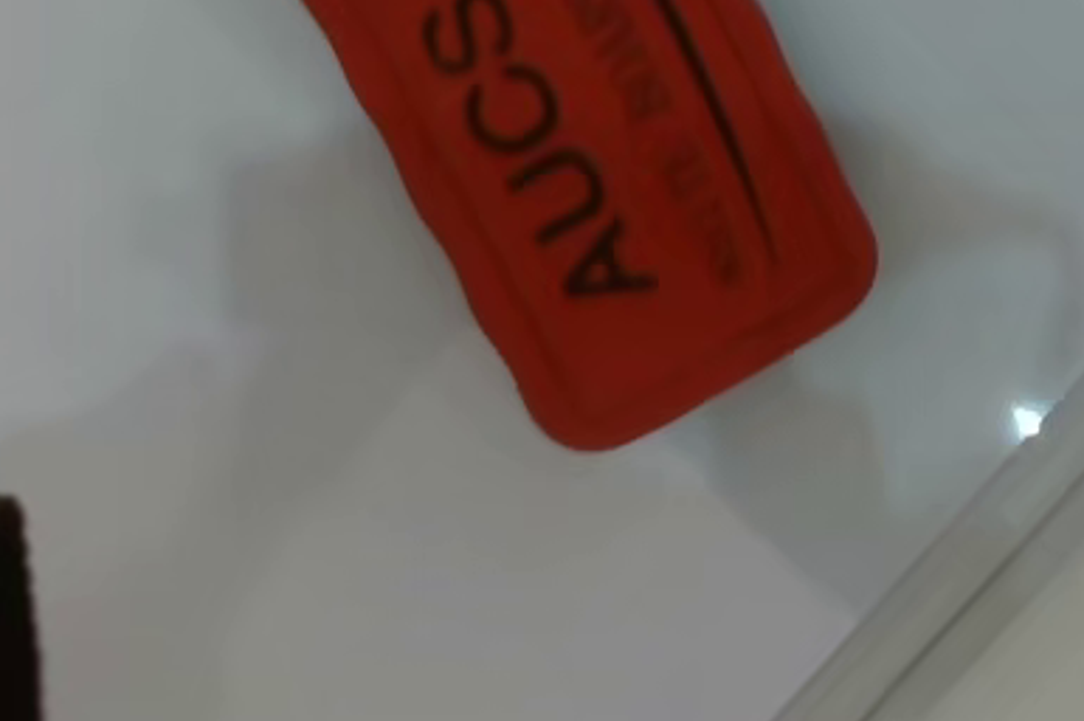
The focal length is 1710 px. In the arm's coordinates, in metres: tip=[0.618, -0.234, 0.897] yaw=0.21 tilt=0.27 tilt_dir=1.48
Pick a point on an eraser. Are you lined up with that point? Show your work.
Eraser: at (665, 207)
Where the gripper would land: (442, 210)
Error right in the image ≈ 0.033 m
Error up in the image ≈ 0.000 m
Image right, in the arm's axes = (cos(yaw), sin(yaw)) = (cos(0.21), sin(0.21)) = (0.978, 0.208)
Image up, in the arm's axes = (-sin(yaw), cos(yaw)) = (-0.208, 0.978)
Move = error right × image right + error up × image up = 0.033 × (0.978, 0.208) + 0.000 × (-0.208, 0.978) = (0.032, 0.007) m
Target = tip + move = (0.618, -0.234) + (0.032, 0.007) = (0.650, -0.227) m
Distance to move = √(0.032² + 0.007²) = 0.033 m
Lined up (within 0.02 m)? 0.033 ≥ 0.02, so no
